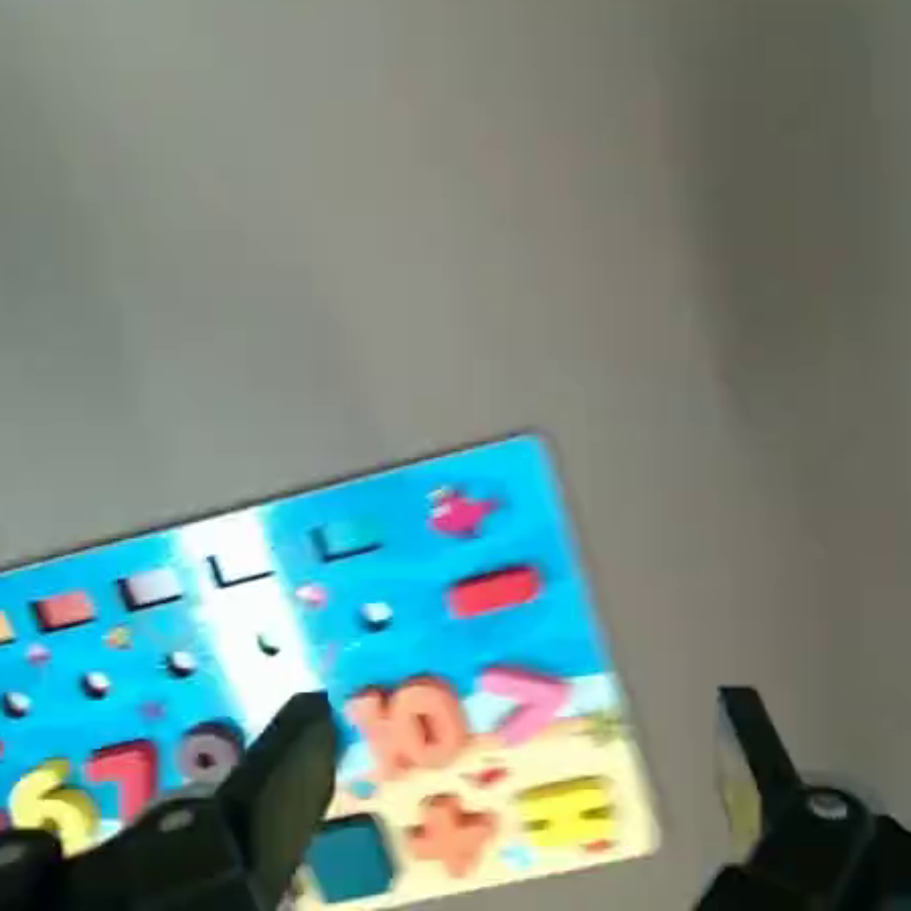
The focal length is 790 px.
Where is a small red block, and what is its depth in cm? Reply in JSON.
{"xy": [505, 588], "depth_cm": 30.2}
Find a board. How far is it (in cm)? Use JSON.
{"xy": [100, 679], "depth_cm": 31.9}
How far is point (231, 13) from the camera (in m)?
0.270
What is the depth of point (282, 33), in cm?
27.1
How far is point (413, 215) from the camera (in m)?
0.281
